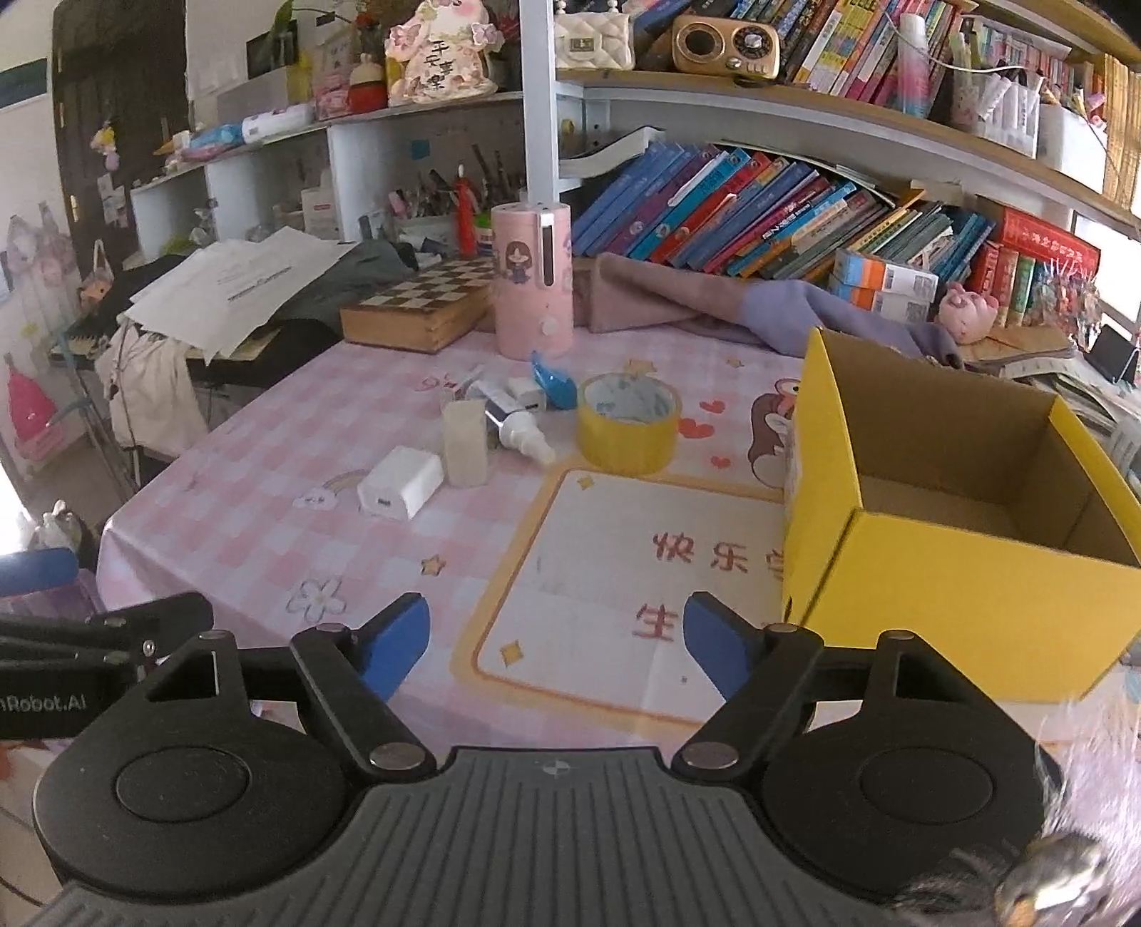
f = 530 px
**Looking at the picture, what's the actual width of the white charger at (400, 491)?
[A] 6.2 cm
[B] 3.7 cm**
[A]

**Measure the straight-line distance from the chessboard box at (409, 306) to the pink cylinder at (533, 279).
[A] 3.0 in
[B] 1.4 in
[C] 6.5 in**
[C]

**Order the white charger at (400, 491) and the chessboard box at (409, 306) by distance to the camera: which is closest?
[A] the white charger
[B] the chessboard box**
[A]

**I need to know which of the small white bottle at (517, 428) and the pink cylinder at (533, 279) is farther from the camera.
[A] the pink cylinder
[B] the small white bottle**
[A]

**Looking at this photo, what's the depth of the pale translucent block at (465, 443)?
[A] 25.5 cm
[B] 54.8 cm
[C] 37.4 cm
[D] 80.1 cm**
[C]

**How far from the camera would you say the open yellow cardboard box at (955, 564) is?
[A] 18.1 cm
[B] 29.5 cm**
[A]

